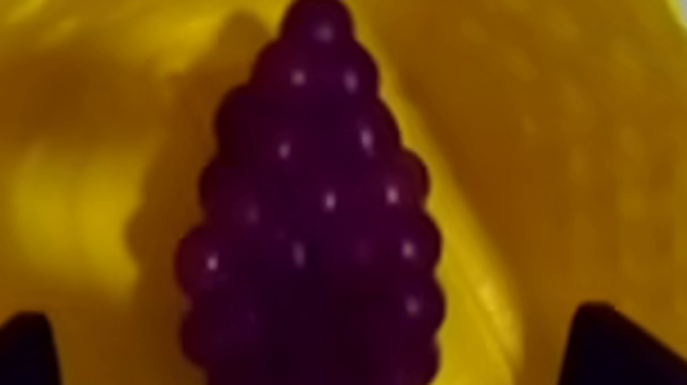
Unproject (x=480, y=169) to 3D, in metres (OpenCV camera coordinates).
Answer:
(0.040, -0.007, 0.256)

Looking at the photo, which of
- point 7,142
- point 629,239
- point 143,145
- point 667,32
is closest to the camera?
point 667,32

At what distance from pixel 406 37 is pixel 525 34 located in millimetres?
57

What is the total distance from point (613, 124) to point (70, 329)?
0.557 ft

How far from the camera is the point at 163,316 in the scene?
26.2 cm

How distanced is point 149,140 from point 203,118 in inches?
0.73

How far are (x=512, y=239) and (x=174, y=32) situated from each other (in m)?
0.123

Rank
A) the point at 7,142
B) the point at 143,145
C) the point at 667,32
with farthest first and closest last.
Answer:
the point at 143,145 > the point at 7,142 > the point at 667,32

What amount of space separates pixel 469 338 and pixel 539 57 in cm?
9.8

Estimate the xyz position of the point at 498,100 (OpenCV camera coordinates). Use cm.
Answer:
(4.2, -2.5, 23.2)

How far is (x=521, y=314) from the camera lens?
0.266 meters

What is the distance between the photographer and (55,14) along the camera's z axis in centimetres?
23.1

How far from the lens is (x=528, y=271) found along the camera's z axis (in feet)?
0.837

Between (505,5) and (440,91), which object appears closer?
(505,5)

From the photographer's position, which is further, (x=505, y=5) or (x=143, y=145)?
(x=143, y=145)

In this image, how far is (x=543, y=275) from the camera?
249 mm

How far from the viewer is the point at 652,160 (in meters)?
0.187

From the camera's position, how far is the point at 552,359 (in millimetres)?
259

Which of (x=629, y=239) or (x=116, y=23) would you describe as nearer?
(x=629, y=239)

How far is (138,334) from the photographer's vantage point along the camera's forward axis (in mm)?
260

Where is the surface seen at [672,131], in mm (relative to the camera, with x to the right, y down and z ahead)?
(70, -13, 176)

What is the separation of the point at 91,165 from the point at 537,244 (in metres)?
0.138

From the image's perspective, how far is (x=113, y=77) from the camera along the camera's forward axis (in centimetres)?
26.7
